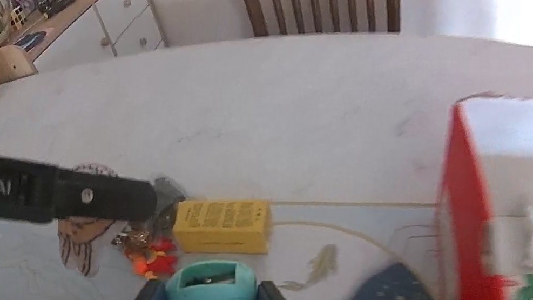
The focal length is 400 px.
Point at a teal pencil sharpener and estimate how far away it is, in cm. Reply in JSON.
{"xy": [208, 293], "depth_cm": 12.8}
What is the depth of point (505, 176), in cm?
23.4
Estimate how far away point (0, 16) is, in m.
0.91
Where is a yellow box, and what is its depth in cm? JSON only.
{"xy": [232, 225], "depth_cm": 30.1}
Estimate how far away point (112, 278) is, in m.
0.34
